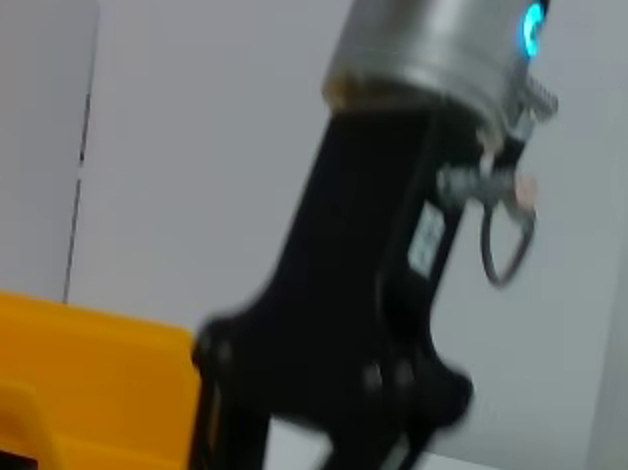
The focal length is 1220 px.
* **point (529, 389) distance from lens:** 85.9 centimetres
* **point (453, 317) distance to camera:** 86.4 centimetres
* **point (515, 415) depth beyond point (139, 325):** 31.2 centimetres
